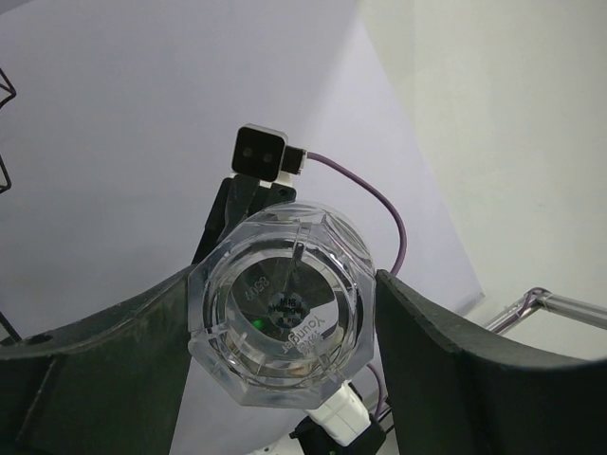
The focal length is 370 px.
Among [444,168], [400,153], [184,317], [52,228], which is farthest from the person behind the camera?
[444,168]

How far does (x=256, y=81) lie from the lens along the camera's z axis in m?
0.74

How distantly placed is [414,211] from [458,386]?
2.737 ft

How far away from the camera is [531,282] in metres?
1.02

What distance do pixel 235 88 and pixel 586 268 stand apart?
108.0 cm

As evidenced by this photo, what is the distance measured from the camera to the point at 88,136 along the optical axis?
67.6 centimetres

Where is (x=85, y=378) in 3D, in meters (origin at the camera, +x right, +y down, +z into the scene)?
(-0.040, 0.027, 0.068)

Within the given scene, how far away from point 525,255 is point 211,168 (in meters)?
0.86

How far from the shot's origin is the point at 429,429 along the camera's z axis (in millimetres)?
79

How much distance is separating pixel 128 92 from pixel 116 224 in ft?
0.81

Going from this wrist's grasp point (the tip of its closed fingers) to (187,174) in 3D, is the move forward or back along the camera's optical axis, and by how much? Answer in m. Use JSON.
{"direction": "forward", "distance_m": 0.569}

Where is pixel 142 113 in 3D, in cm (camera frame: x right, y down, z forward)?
(-30.0, -22.0, 69.4)

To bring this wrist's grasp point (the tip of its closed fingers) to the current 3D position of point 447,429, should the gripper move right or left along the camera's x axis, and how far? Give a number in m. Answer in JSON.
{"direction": "right", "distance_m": 0.033}

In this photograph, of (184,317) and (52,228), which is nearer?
(184,317)

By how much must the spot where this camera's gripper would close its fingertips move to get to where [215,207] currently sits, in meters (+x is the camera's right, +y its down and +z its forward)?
(-0.063, -0.036, 0.145)

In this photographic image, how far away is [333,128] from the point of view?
785 millimetres

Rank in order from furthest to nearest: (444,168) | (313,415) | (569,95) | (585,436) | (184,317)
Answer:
(569,95)
(444,168)
(313,415)
(184,317)
(585,436)

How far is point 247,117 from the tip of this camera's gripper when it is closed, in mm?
647

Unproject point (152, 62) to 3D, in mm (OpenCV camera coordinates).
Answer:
(-282, -316, 693)

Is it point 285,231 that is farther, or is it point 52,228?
point 52,228

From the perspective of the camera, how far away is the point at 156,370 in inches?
3.94

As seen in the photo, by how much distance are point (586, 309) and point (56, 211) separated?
105.4 cm

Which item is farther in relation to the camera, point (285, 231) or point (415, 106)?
point (415, 106)

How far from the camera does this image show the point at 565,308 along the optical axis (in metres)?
0.79

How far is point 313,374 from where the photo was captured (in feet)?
0.40

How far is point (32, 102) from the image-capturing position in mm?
653

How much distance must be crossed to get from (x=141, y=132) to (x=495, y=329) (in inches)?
34.37
